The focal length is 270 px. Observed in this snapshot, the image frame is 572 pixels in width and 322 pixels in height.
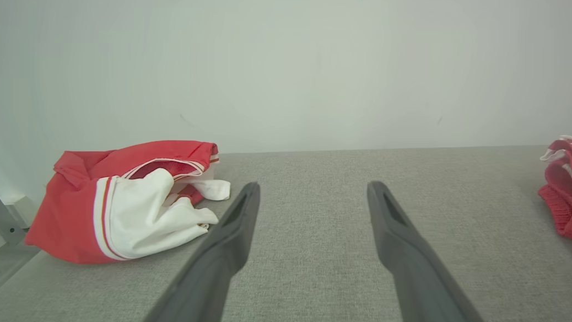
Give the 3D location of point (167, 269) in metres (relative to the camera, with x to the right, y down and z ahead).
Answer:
(-0.111, 0.102, 0.253)

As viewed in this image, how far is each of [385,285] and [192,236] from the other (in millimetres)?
189

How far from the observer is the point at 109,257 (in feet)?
0.832

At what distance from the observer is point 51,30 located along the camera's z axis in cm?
61.5

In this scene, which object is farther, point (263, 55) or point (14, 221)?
point (14, 221)

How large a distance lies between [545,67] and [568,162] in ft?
1.388

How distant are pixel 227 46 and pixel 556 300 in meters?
0.624

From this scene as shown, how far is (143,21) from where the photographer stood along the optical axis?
0.585 meters

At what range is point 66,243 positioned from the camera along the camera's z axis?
262mm

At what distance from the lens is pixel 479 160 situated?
373mm

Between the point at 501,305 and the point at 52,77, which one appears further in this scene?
the point at 52,77

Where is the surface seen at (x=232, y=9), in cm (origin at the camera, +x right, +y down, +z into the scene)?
(-10.2, -29.4, 55.2)

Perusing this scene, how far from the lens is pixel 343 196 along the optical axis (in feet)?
1.038

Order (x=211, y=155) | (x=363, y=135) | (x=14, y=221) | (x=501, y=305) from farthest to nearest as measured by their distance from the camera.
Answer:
(x=14, y=221)
(x=363, y=135)
(x=211, y=155)
(x=501, y=305)

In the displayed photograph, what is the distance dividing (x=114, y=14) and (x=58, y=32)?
0.145 m

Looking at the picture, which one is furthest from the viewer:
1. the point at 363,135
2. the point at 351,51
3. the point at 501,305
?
the point at 363,135

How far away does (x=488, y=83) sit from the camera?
1.749ft

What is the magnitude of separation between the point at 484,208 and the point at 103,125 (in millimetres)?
788

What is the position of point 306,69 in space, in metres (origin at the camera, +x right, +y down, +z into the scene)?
(0.045, -0.191, 0.575)

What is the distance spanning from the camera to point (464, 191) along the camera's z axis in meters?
0.299

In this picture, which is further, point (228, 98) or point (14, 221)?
point (14, 221)

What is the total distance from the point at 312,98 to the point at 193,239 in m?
0.416

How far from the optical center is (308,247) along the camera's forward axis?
251mm
